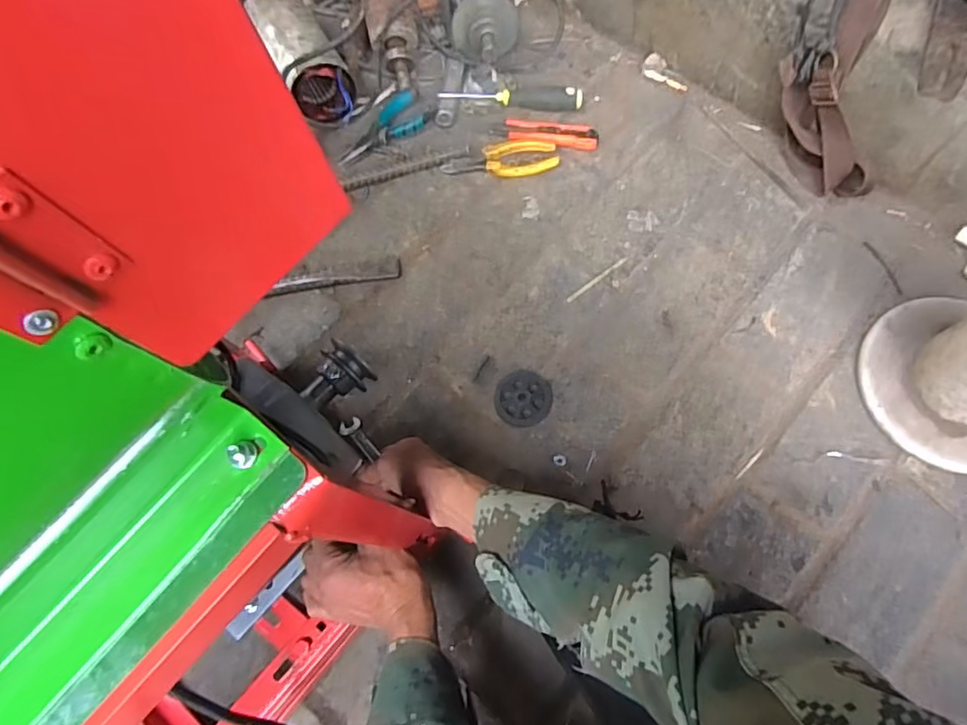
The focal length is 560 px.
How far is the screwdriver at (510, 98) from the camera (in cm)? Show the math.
Edges: (438, 98), (584, 98)
Physical size parallel to the image plane ≈ 21.3 cm
Size in pixels = 584 - 438 = 146 px
Depth = focal length * physical size / size in pixels = 560 * 21.3 / 146 = 81.7 cm
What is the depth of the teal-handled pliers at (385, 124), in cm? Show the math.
Edges: (341, 156), (434, 114)
Physical size parallel to the image plane ≈ 14.8 cm
Size in pixels = sqrt((434 - 341)^2 + (156 - 114)^2) = 102 px
Depth = focal length * physical size / size in pixels = 560 * 14.8 / 102 = 81.3 cm
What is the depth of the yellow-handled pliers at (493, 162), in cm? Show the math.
Edges: (441, 165), (559, 165)
Physical size parallel to the image plane ≈ 16.7 cm
Size in pixels = 559 - 441 = 118 px
Depth = focal length * physical size / size in pixels = 560 * 16.7 / 118 = 79.3 cm
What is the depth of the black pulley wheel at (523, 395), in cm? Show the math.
Edges: (493, 398), (553, 398)
Physical size parallel to the image plane ≈ 7.4 cm
Size in pixels = 553 - 493 = 60 px
Depth = focal length * physical size / size in pixels = 560 * 7.4 / 60 = 69.1 cm
